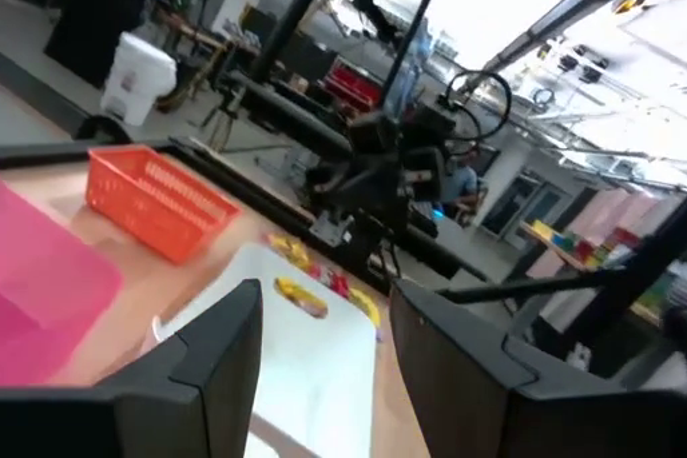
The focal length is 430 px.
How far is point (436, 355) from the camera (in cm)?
8.0
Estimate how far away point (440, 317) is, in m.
0.082
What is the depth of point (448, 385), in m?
0.075
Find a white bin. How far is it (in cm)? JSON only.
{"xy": [141, 82], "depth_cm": 353.5}
